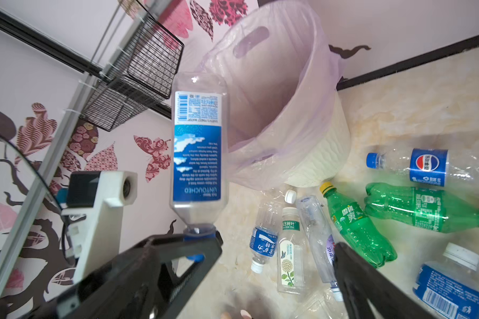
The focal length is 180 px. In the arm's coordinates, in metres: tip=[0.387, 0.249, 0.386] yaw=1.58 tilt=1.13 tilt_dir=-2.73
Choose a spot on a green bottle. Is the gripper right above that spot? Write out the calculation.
Green bottle: pixel (356, 228)
Going straight down, the gripper lands at: (367, 257)
Error right in the image ~ 0.006 m (measured in the arm's xy plane; from this camera angle, the point appears left of the landing spot)
Error up in the image ~ 0.043 m
Image right, in the arm's axes = (cos(yaw), sin(yaw)) = (cos(1.58), sin(1.58)) = (-0.009, 1.000)
Image up, in the arm's axes = (-sin(yaw), cos(yaw)) = (-1.000, -0.009)
Move = error right * image right + error up * image up = 0.006 * (-0.009, 1.000) + 0.043 * (-1.000, -0.009) = (-0.043, 0.006) m
Goal = tip + move = (0.387, 0.249) + (-0.043, 0.006) = (0.344, 0.255) m
Length of the move = sqrt((-0.043)**2 + 0.006**2) = 0.043 m
Lined up (within 0.02 m)? 0.043 >= 0.02, so no
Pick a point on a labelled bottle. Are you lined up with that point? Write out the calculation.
Labelled bottle: pixel (436, 167)
Going straight down, the gripper lands at: (367, 257)
Error right in the image ~ 0.140 m
Error up in the image ~ 0.115 m
Image right, in the arm's axes = (cos(yaw), sin(yaw)) = (cos(1.58), sin(1.58)) = (-0.009, 1.000)
Image up, in the arm's axes = (-sin(yaw), cos(yaw)) = (-1.000, -0.009)
Move = error right * image right + error up * image up = 0.140 * (-0.009, 1.000) + 0.115 * (-1.000, -0.009) = (-0.116, 0.139) m
Goal = tip + move = (0.387, 0.249) + (-0.116, 0.139) = (0.271, 0.388) m
Length of the move = sqrt((-0.116)**2 + 0.139**2) = 0.181 m
Lined up (within 0.02 m)? 0.181 >= 0.02, so no
